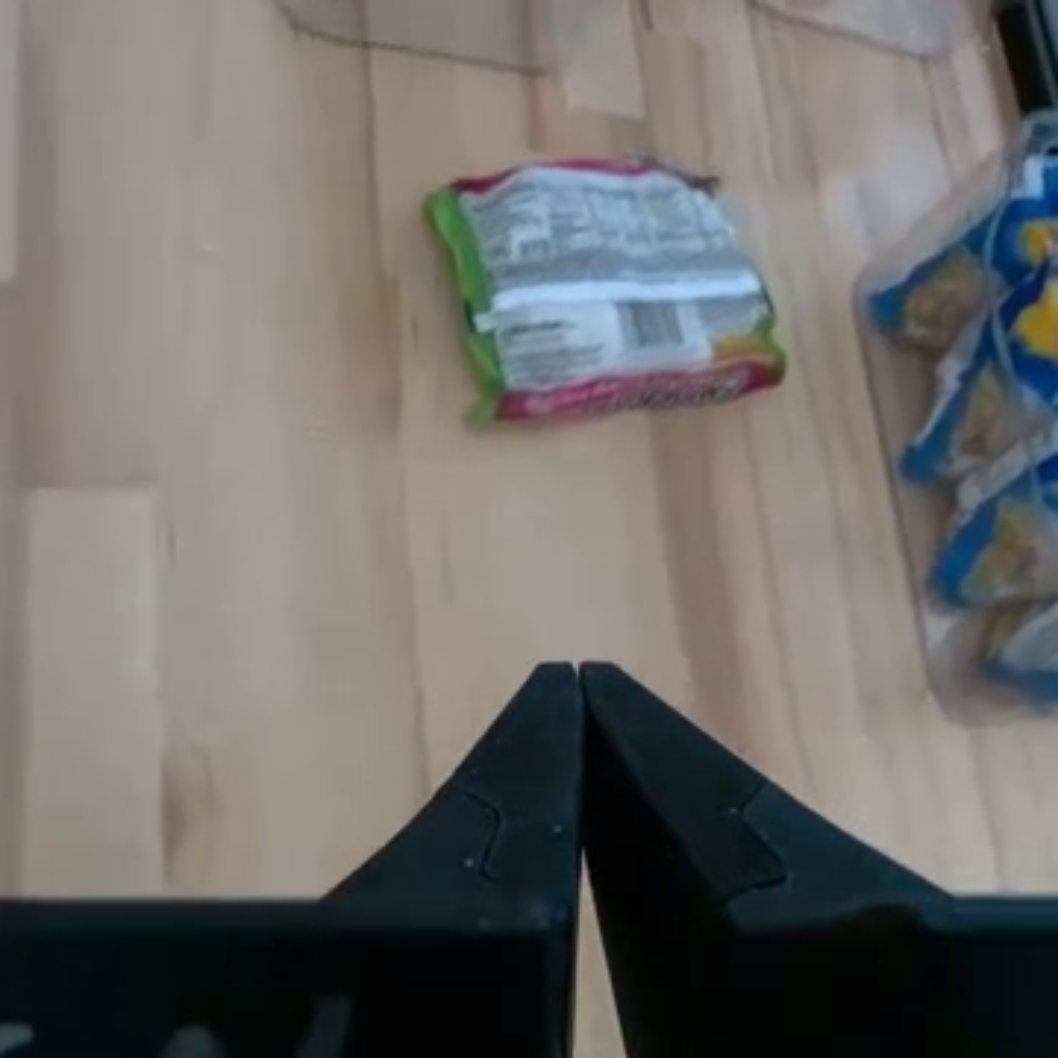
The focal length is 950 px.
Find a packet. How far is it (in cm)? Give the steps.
Position in the image: (609, 283)
Edges: (580, 163), (633, 407)
Size in the image = √((633 - 580)² + (407 - 163)²) = 250 px
Real size ≈ 10.5 cm
Depth = focal length × real size / size in the image = 950 × 10.5 / 250 = 39.9 cm
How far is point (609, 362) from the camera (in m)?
0.379
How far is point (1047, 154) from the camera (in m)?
0.404
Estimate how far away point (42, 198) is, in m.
0.353
